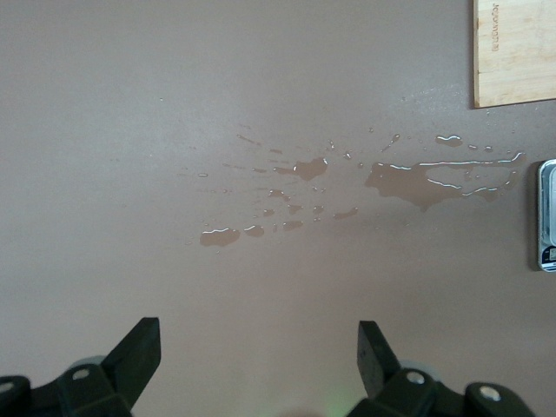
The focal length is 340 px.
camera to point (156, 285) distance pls Approx. 0.634 meters.
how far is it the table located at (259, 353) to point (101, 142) Approx. 0.487 meters.
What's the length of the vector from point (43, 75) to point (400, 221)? Approx. 0.661 meters.
